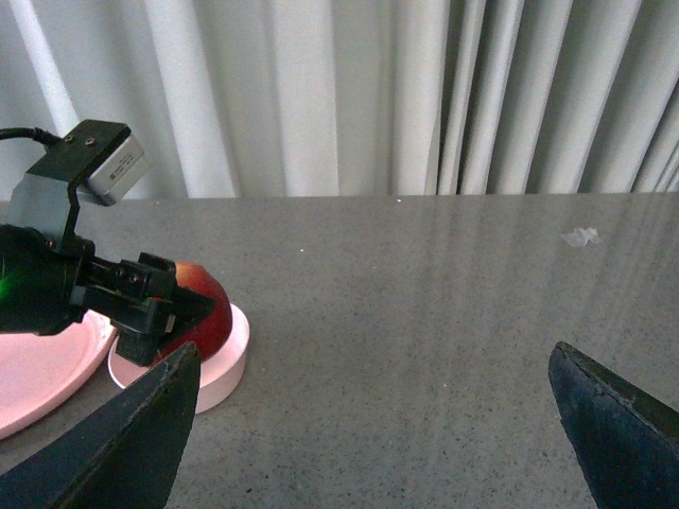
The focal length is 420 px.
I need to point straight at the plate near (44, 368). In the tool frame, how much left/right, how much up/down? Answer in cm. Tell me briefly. Shift 29.3 centimeters left and 22.3 centimeters down.
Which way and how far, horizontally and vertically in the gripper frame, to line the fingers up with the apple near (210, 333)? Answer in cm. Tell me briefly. Go 11.0 centimeters left and 14.5 centimeters down.
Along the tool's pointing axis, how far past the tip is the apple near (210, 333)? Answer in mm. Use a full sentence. The fingertips would come level with the apple near (210, 333) after a forward move of 180 millimeters.
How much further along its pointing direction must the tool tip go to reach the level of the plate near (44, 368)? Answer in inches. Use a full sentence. The forward distance from the fingertips along the gripper's pointing direction to the plate near (44, 368) is 8.6 inches.
